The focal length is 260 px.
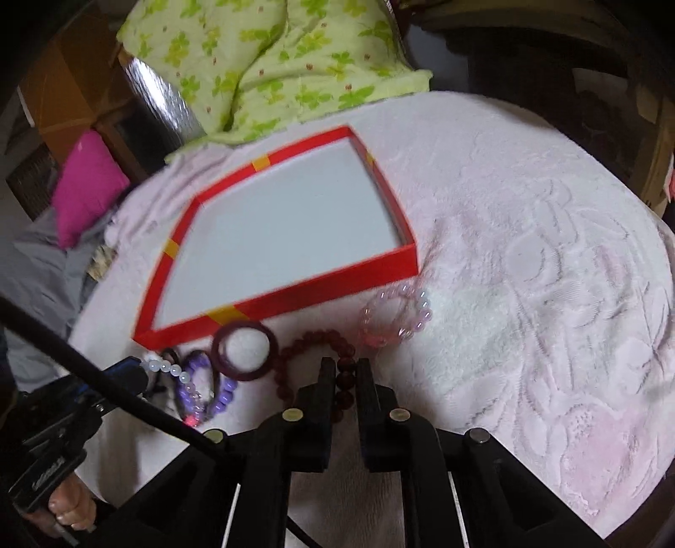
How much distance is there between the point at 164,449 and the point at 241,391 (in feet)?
0.348

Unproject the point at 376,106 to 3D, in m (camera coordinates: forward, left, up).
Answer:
(0.433, -0.073, 0.401)

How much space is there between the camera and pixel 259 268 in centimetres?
22.0

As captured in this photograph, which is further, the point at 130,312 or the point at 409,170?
the point at 130,312

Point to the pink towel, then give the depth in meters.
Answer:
(527,295), 0.136 meters

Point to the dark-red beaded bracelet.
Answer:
[314,342]

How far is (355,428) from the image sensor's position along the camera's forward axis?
0.127m

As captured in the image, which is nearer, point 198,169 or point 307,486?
point 307,486

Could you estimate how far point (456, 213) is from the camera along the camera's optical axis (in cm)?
19.6

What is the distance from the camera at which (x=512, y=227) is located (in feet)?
0.554

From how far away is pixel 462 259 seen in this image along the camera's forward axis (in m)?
0.169

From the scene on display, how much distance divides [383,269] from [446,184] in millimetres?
132

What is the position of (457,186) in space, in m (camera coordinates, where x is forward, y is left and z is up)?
(0.213, -0.110, 0.105)

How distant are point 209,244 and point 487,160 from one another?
33.7cm

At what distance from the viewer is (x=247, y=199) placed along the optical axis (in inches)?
12.19

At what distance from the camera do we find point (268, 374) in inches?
6.39

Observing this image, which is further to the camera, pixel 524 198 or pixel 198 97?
pixel 198 97

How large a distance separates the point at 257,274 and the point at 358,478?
0.576 feet

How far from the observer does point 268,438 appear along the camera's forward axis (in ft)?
0.220
